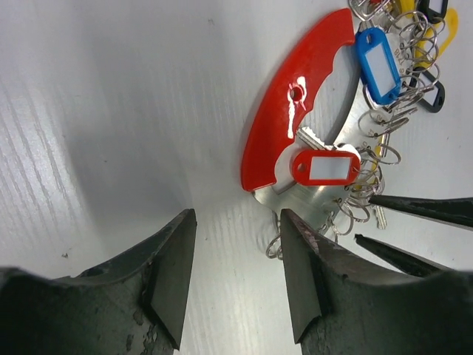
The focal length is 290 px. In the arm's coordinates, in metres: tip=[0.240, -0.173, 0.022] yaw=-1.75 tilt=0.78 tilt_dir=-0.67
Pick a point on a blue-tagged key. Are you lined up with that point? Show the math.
Blue-tagged key: pixel (380, 74)
Spot straight below the gripper: (226, 206)
Error right in the image ≈ 0.099 m
Error up in the image ≈ 0.075 m
Image right, in the arm's axes = (cos(yaw), sin(yaw)) = (cos(-1.75), sin(-1.75)) = (-0.178, -0.984)
Image up, in the arm's axes = (-sin(yaw), cos(yaw)) = (0.984, -0.178)
Move = error right × image right + error up × image up = 0.099 × (-0.178, -0.984) + 0.075 × (0.984, -0.178) = (0.056, -0.111) m
Goal = tip + move = (0.240, -0.173) + (0.056, -0.111) = (0.296, -0.284) m
Length of the move = √(0.056² + (-0.111)²) = 0.124 m
Lined up (within 0.02 m)? 0.124 ≥ 0.02, so no
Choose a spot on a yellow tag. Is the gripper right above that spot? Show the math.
Yellow tag: pixel (447, 35)
Spot straight below the gripper: (226, 206)
Error right in the image ≈ 0.173 m
Error up in the image ≈ 0.107 m
Image right, in the arm's axes = (cos(yaw), sin(yaw)) = (cos(-1.75), sin(-1.75)) = (-0.178, -0.984)
Image up, in the arm's axes = (-sin(yaw), cos(yaw)) = (0.984, -0.178)
Move = error right × image right + error up × image up = 0.173 × (-0.178, -0.984) + 0.107 × (0.984, -0.178) = (0.074, -0.189) m
Goal = tip + move = (0.240, -0.173) + (0.074, -0.189) = (0.314, -0.362) m
Length of the move = √(0.074² + (-0.189)²) = 0.203 m
Lined up (within 0.02 m)? 0.203 ≥ 0.02, so no
